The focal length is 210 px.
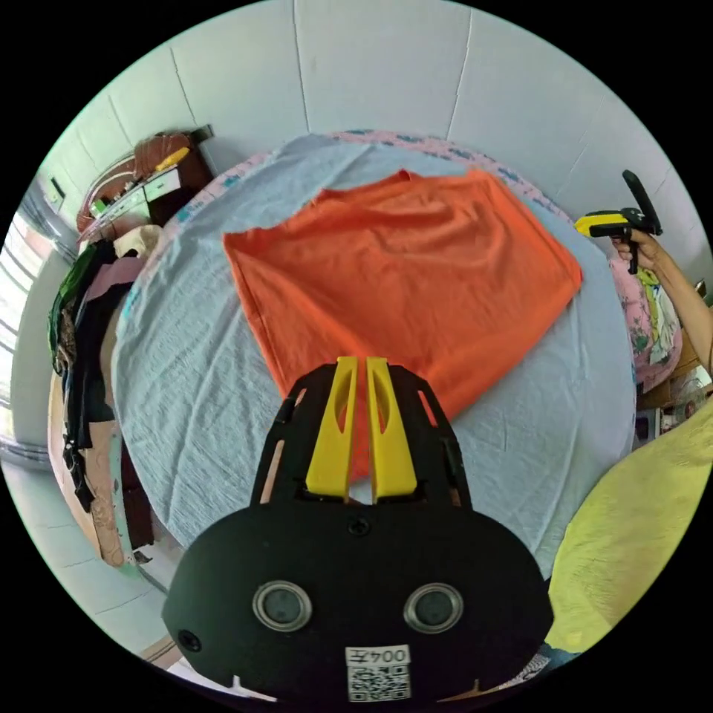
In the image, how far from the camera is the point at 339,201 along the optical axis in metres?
0.368

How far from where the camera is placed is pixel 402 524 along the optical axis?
0.046 m

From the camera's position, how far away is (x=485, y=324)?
0.324 metres

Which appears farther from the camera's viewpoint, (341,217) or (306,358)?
(341,217)

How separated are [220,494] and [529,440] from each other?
539 mm

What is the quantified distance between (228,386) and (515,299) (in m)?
0.559

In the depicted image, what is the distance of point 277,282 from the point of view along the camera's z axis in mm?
321

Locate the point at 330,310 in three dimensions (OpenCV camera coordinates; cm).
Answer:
(-4.5, -8.2, 32.7)

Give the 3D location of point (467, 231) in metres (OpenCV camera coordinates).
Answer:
(0.241, -0.289, 0.377)

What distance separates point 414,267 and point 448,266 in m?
0.070

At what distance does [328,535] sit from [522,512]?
1.393ft

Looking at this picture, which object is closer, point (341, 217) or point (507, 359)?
point (507, 359)

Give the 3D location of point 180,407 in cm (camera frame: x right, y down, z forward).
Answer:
(-33.1, 8.4, 29.9)

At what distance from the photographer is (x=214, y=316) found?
1.131 ft

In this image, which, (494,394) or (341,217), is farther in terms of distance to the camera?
(341,217)

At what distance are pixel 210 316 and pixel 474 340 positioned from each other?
19.08 inches

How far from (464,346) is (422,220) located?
0.937ft

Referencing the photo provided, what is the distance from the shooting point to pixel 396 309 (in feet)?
1.080

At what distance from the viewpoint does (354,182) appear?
1.475 ft

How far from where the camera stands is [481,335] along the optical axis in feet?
1.042

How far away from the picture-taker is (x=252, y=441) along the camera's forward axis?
11.37 inches
